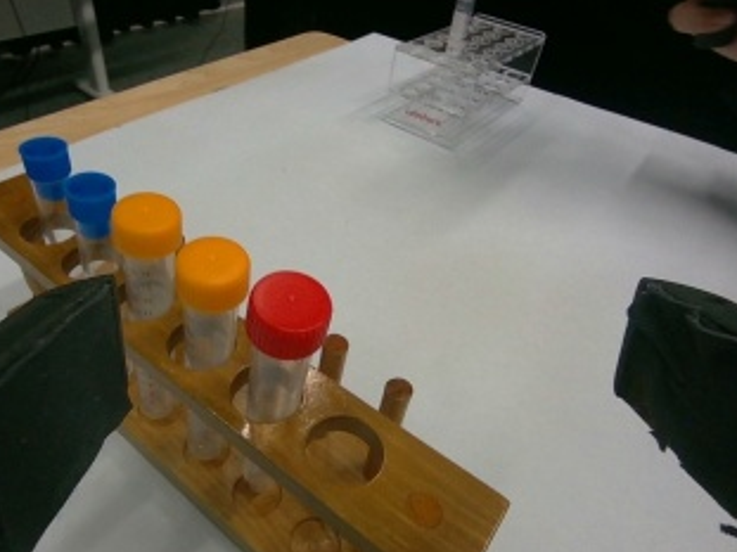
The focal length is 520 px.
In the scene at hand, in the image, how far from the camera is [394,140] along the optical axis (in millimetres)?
478

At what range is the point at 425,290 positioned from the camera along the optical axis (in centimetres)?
33.3

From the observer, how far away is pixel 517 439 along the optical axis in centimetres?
26.2

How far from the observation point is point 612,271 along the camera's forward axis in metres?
0.376

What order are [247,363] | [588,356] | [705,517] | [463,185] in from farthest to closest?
[463,185], [588,356], [705,517], [247,363]

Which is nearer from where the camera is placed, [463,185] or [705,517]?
[705,517]

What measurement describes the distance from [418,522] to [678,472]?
7.40 inches

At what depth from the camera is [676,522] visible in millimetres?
242

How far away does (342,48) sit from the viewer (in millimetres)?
643

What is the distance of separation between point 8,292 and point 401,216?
26.3cm

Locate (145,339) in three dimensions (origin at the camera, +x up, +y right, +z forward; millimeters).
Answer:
(-21, -74, 165)

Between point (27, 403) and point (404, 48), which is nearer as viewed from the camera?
point (27, 403)

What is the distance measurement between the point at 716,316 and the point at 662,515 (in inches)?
8.44

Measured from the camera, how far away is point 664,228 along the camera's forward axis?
0.427 metres

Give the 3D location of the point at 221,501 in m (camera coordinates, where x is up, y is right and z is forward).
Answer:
(-0.090, -0.059, 0.200)

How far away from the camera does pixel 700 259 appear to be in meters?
0.403

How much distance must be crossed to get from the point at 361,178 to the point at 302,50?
340 millimetres

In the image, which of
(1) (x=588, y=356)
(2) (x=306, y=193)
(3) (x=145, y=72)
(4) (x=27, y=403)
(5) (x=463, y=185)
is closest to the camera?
(4) (x=27, y=403)

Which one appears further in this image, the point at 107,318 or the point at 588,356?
the point at 588,356

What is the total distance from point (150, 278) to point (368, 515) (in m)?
0.097

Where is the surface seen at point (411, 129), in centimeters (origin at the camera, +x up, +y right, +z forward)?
(13.9, 3.9, 49.2)

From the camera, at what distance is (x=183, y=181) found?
1.257ft

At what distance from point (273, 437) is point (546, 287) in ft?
0.830
